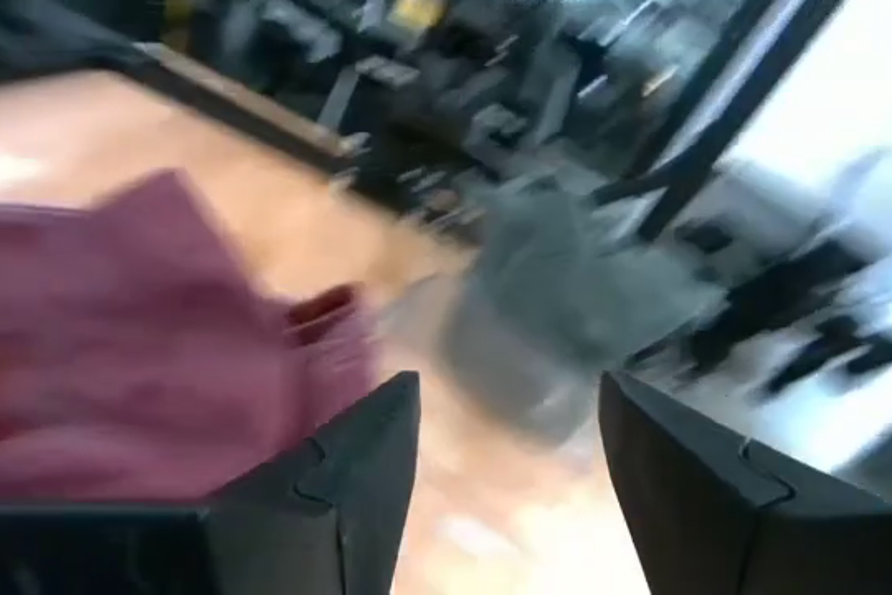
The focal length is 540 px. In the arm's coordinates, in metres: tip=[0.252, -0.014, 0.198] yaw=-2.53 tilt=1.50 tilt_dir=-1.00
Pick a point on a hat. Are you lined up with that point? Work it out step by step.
Hat: at (114, 331)
Spot straight below the gripper: below the image
Error right in the image ~ -0.115 m
Error up in the image ~ 0.101 m
Image right, in the arm's axes = (cos(yaw), sin(yaw)) = (cos(-2.53), sin(-2.53)) = (-0.819, -0.574)
Image up, in the arm's axes = (-sin(yaw), cos(yaw)) = (0.574, -0.819)
Move = error right * image right + error up * image up = -0.115 * (-0.819, -0.574) + 0.101 * (0.574, -0.819) = (0.152, -0.017) m
New position = tip + move = (0.252, -0.014) + (0.152, -0.017) = (0.404, -0.031) m
Length of the move = sqrt(0.152**2 + (-0.017)**2) = 0.153 m
Lined up (within 0.02 m)? 0.153 >= 0.02, so no
